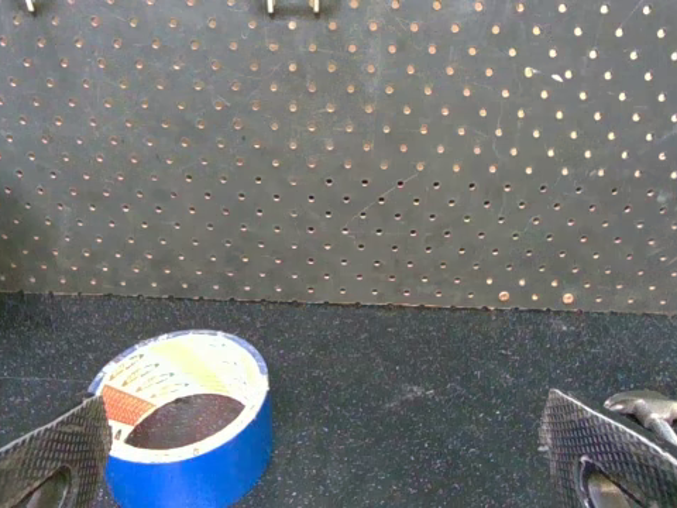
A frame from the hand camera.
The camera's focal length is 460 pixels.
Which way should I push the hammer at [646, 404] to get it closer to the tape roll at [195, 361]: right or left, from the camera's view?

Left.

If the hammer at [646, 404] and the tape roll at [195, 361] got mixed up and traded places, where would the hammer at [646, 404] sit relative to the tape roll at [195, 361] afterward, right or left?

Left.

